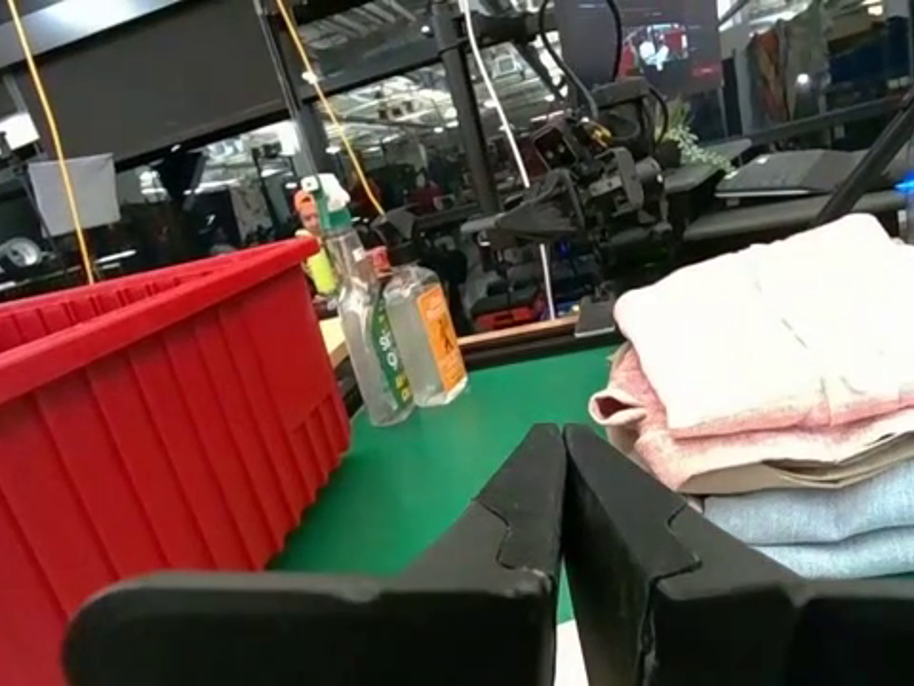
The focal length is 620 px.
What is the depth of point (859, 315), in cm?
35.1
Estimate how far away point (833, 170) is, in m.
1.07
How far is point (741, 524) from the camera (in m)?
0.33
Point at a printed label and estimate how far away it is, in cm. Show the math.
Pixel: (435, 311)
Endpoints: (427, 291), (456, 383)
Span in pixels = sqrt((456 - 427)**2 + (383 - 291)**2) = 96 px
Real span ~ 11.5 cm
Depth = focal length * real span / span in pixels = 620 * 11.5 / 96 = 74.3 cm
